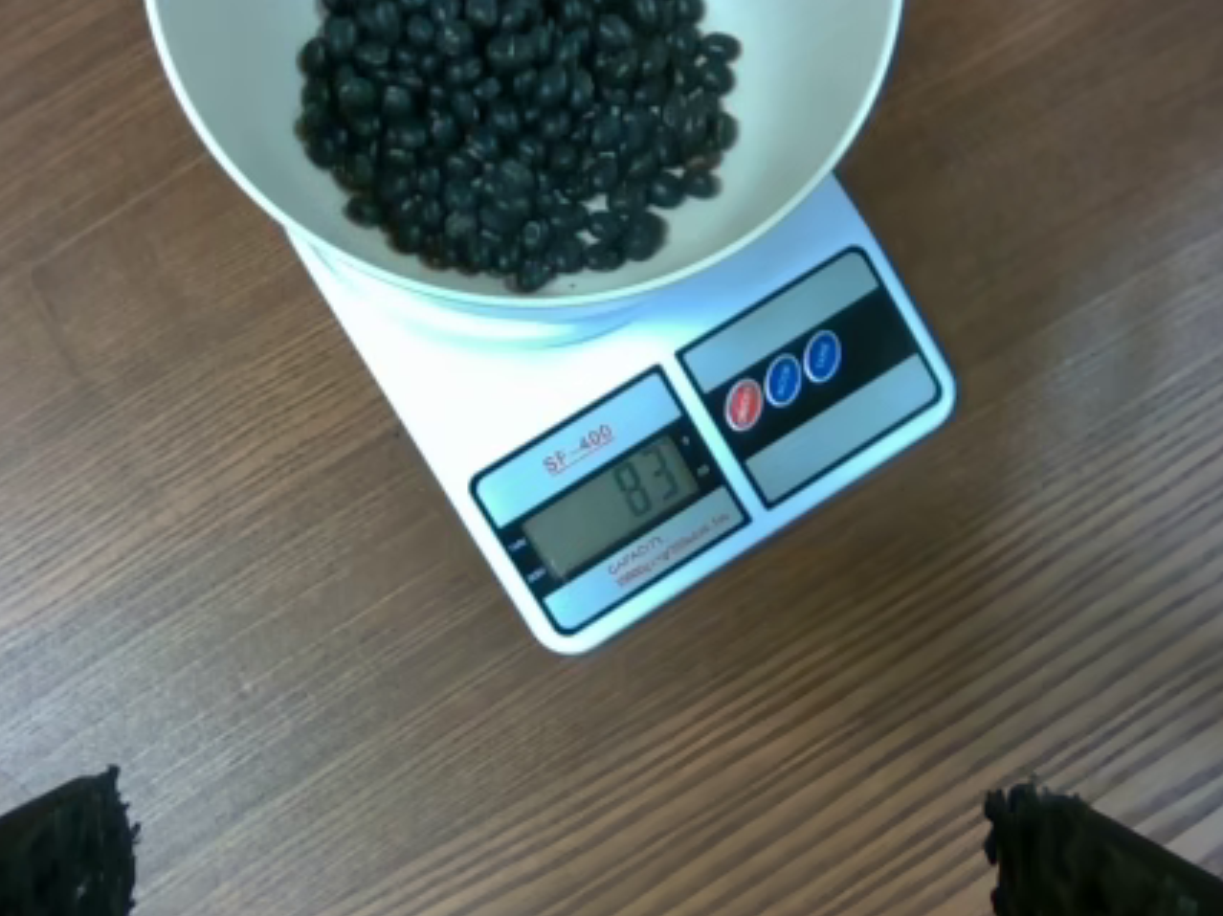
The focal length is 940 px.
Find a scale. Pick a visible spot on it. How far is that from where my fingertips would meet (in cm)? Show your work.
Where the fingertips would meet: at (576, 834), depth ≈ 9.5 cm
Scale: at (630, 446), depth ≈ 27.8 cm
Ahead = object depth - fingertip depth = 27.8 - 9.5 = 18.3 cm
Right of the fingertips ≈ 1.4 cm
Down from the fingertips ≈ -5.1 cm
Distance = √(ahead² + right² + down²) = √(18.3² + 1.4² + (-5.1)²) = 19.0 cm
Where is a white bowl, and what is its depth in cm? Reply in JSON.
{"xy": [816, 30], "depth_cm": 23.8}
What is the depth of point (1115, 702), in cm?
30.3
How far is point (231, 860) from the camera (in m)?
0.28
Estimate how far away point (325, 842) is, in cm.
28.5
